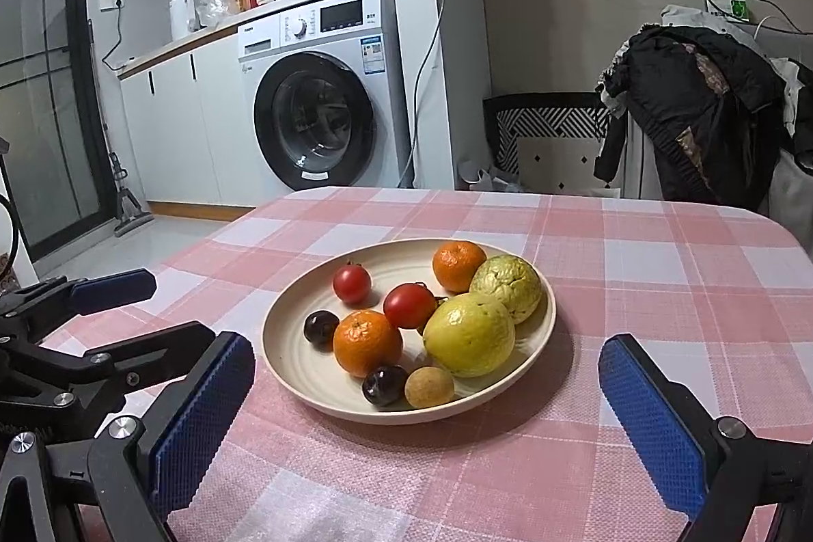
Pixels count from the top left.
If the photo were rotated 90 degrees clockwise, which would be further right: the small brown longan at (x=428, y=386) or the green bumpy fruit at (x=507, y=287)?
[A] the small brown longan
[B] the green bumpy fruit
B
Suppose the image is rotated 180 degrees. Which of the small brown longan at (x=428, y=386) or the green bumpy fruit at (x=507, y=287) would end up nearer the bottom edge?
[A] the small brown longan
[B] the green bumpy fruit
B
